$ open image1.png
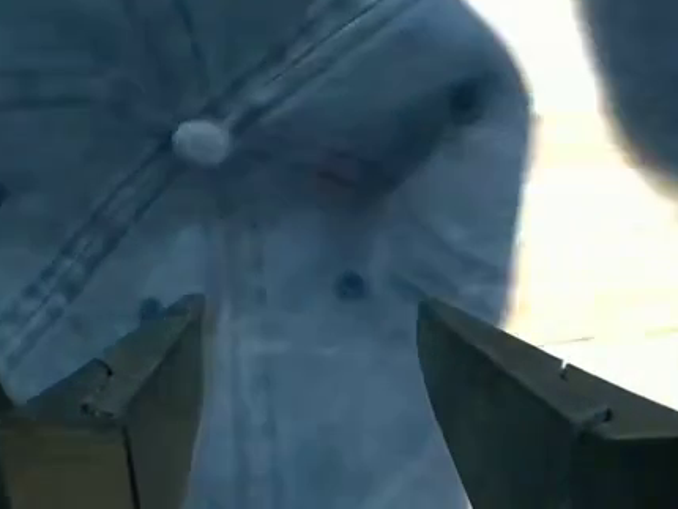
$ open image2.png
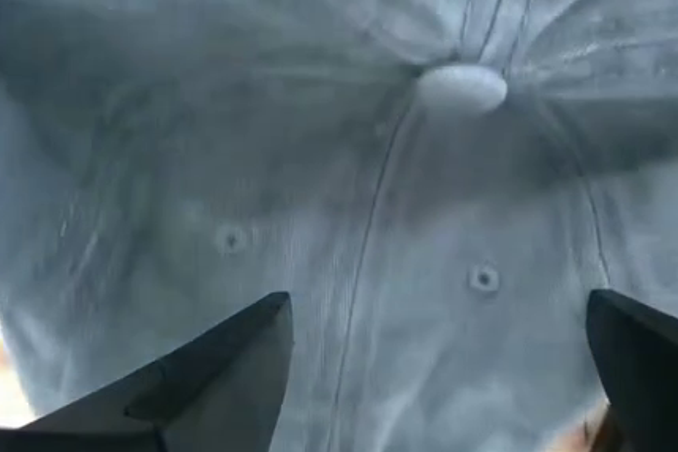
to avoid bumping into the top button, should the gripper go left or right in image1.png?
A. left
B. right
B
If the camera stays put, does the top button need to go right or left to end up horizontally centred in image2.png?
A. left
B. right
A
